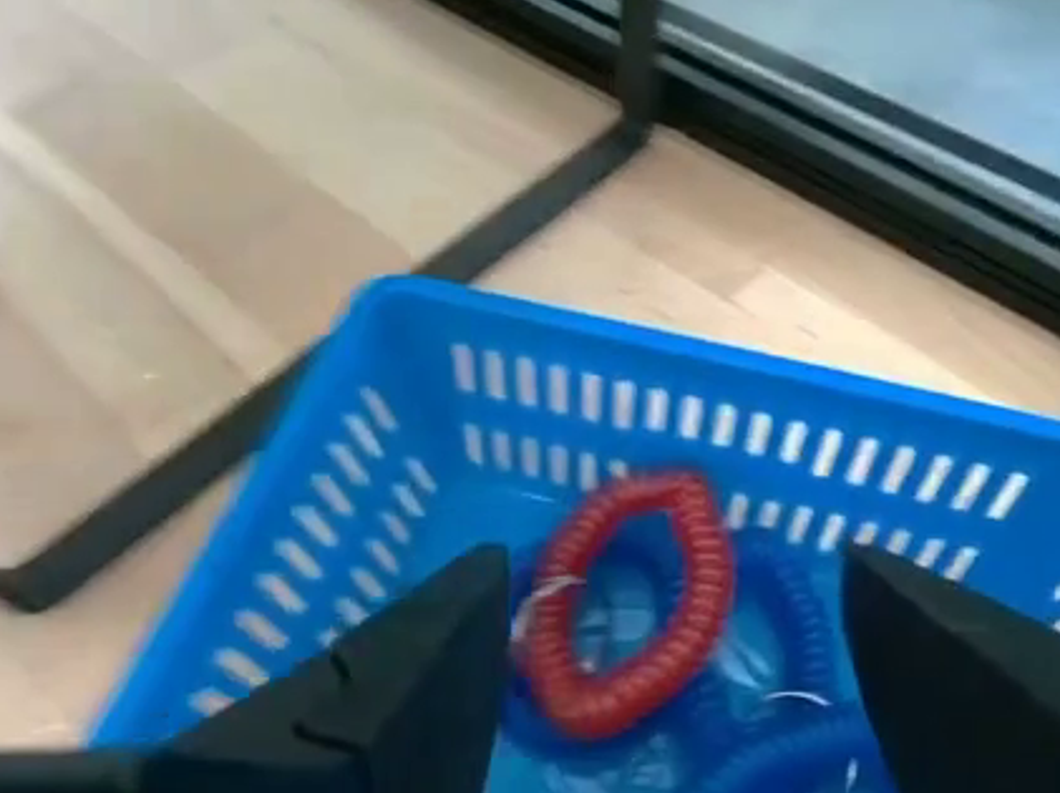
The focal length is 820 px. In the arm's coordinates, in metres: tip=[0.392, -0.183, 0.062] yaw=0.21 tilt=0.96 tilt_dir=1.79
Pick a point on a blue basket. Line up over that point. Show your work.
Blue basket: at (399, 434)
Where the gripper would land: (671, 694)
Offset right in the picture ~ -0.056 m
Offset up in the picture ~ 0.054 m
Picture right, in the arm's axes = (cos(yaw), sin(yaw)) = (cos(0.21), sin(0.21)) = (0.978, 0.208)
Picture up, in the arm's axes = (-sin(yaw), cos(yaw)) = (-0.208, 0.978)
Move = offset right * picture right + offset up * picture up = -0.056 * (0.978, 0.208) + 0.054 * (-0.208, 0.978) = (-0.066, 0.041) m
New position = tip + move = (0.392, -0.183) + (-0.066, 0.041) = (0.326, -0.142) m
Length of the move = sqrt((-0.066)**2 + 0.041**2) = 0.078 m
Lined up to begin with (within 0.02 m)? 0.078 >= 0.02, so no
